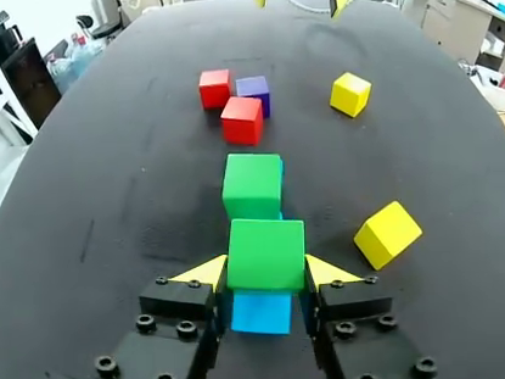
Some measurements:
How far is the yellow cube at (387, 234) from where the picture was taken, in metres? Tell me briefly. Around 0.141m.
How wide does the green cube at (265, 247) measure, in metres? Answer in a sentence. It's about 0.030m across.
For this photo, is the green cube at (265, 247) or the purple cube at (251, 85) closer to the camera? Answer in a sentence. The green cube sits closer.
